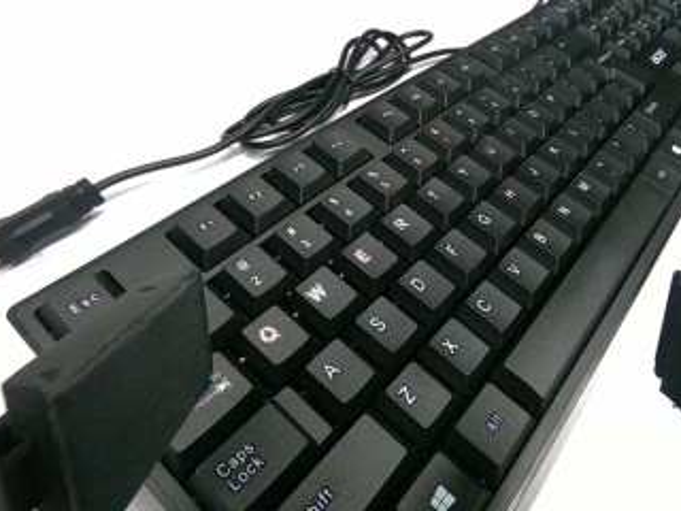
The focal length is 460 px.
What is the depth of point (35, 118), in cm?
18.4
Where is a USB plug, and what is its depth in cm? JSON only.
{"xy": [11, 239], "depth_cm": 14.1}
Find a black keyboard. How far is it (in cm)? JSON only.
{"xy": [424, 256], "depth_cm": 15.1}
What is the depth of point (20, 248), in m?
0.143
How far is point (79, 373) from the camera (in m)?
0.057
